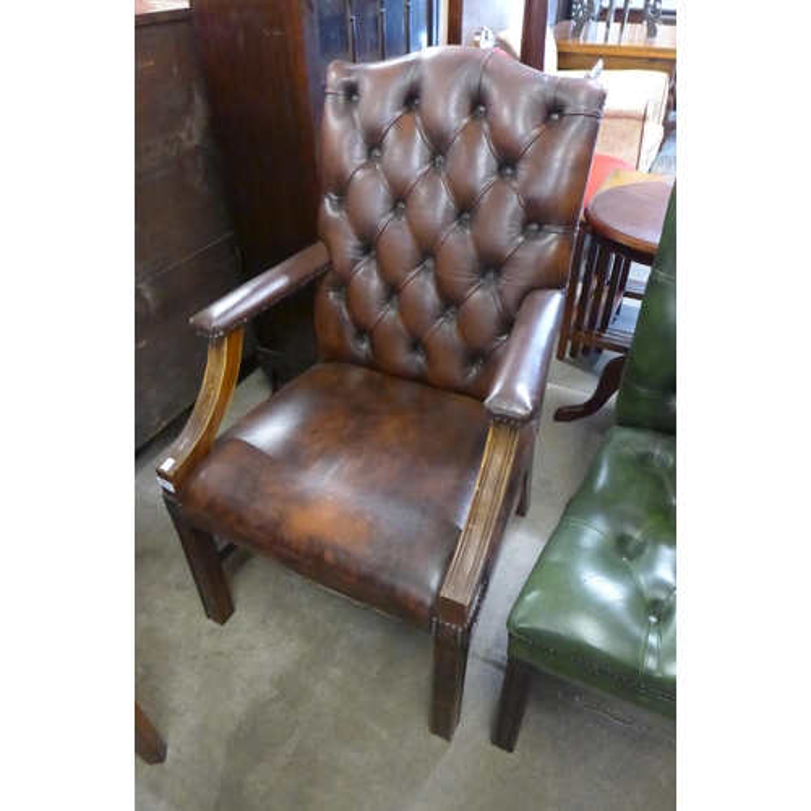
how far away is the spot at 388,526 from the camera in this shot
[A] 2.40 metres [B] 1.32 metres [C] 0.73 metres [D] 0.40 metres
B
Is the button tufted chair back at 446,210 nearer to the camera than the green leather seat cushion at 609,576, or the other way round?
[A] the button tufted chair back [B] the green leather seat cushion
B
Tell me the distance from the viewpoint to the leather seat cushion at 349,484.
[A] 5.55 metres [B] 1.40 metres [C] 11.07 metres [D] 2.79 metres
B
